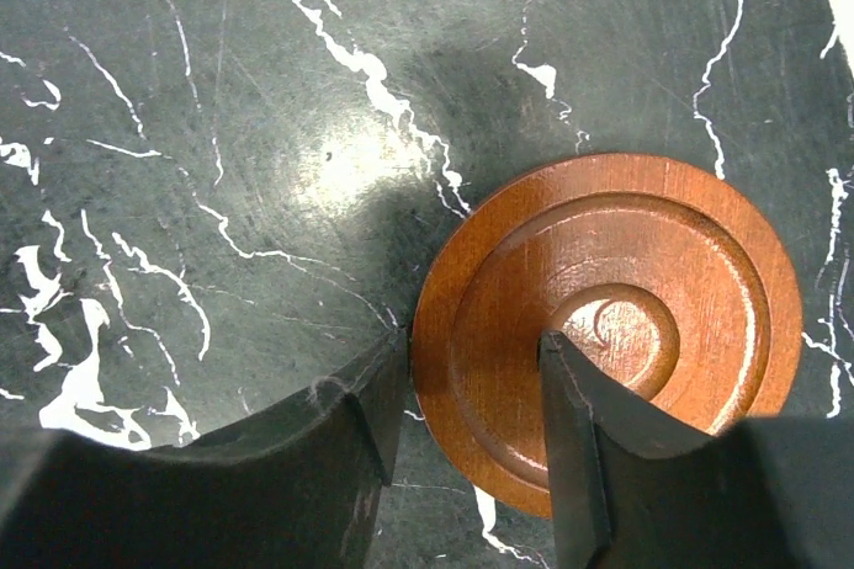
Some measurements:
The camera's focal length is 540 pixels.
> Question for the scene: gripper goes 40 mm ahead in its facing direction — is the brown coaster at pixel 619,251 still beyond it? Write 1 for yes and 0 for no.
0
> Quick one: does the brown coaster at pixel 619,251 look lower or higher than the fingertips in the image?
In the image, the brown coaster at pixel 619,251 appears higher than the fingertips.
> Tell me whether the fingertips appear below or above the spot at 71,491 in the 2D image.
The fingertips appear above the spot at 71,491 in the 2D image.
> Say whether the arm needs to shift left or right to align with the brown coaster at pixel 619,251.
From the hand's current position, the brown coaster at pixel 619,251 is to the right.
